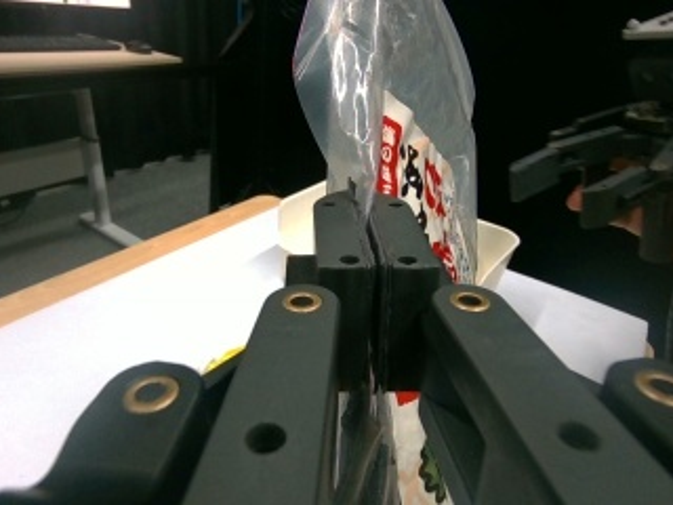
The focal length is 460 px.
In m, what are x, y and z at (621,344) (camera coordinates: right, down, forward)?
(0.305, 0.098, 0.491)

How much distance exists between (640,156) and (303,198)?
1.083 ft

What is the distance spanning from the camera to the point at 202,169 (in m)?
2.683

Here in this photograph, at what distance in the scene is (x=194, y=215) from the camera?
83.13 inches

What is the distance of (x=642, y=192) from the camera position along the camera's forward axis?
0.243 m

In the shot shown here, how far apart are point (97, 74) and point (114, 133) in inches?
48.18

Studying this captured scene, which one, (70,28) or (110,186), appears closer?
(70,28)

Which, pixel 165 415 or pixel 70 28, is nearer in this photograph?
pixel 165 415

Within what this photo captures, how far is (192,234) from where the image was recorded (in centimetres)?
62.0

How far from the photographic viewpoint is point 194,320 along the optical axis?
1.481ft

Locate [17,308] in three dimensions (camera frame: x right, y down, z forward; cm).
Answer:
(-32.3, 5.7, 45.3)

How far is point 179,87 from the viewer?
249.8cm

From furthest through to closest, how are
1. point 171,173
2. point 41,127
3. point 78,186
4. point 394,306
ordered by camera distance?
point 171,173, point 78,186, point 41,127, point 394,306

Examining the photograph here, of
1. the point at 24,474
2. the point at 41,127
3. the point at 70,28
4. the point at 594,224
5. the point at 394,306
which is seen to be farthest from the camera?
the point at 70,28

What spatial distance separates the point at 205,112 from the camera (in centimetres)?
269.7

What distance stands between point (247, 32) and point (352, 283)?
149.0 cm

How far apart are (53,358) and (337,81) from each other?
38.3 cm

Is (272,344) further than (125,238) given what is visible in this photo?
No

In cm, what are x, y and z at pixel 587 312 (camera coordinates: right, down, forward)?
(29.4, 7.0, 53.7)

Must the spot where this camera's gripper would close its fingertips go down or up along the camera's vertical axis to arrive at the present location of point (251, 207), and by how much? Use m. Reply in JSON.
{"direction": "up", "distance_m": 0.068}

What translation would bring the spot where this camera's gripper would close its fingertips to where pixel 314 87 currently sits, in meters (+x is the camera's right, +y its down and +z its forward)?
(-0.009, -0.044, 0.026)

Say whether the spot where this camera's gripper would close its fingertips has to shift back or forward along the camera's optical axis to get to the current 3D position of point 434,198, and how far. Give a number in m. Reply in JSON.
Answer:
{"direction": "forward", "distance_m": 0.036}

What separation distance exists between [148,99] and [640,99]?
2503mm

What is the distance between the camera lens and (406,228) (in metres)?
0.099

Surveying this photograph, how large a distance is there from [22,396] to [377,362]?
0.372 metres

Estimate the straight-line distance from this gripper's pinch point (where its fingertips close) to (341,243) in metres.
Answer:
0.014

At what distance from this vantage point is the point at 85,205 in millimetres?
2101
